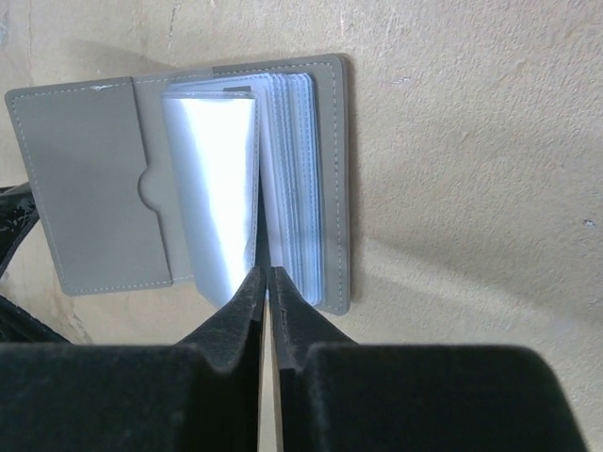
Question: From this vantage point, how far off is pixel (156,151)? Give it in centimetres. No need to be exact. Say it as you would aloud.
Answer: eighteen centimetres

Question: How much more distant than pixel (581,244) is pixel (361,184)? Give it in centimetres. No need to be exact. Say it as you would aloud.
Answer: three centimetres

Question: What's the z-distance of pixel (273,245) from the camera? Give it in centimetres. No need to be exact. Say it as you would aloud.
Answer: seventeen centimetres

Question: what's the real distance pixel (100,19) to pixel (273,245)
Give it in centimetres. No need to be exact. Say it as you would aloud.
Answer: fourteen centimetres

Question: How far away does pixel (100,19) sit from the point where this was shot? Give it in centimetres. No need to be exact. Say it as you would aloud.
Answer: nineteen centimetres

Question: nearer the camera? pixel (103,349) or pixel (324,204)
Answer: pixel (103,349)

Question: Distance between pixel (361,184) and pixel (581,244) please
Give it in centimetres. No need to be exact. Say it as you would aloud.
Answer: seven centimetres

